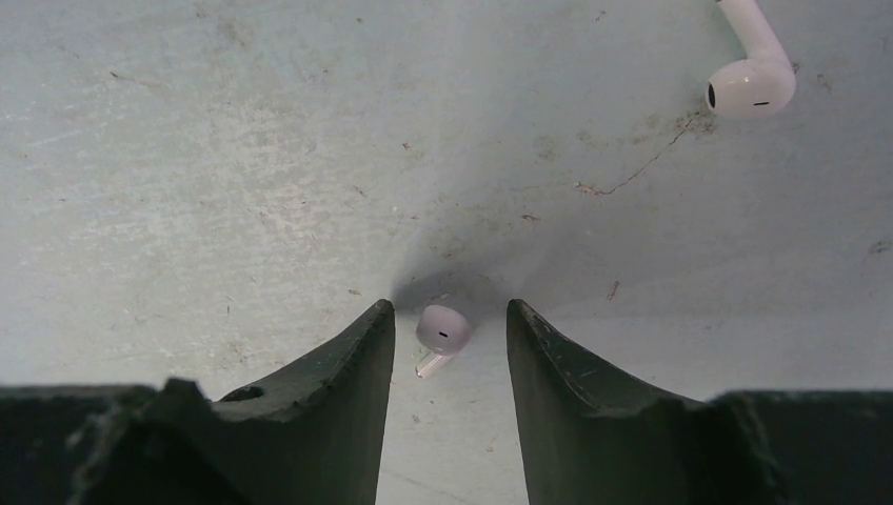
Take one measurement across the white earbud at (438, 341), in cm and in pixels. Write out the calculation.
True size ~ 1.6 cm
Edge pixels: (419, 341), (468, 341)
Size in the image = 468 - 419 = 49 px
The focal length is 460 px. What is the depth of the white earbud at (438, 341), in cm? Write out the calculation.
Depth = focal length * true size / size in the image = 460 * 1.6 / 49 = 15.0 cm
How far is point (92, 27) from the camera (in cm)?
11.9
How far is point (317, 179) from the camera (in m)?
0.13
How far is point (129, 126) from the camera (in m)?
0.13
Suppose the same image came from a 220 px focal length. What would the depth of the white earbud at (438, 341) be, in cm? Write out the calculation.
Depth = focal length * true size / size in the image = 220 * 1.6 / 49 = 7.2 cm
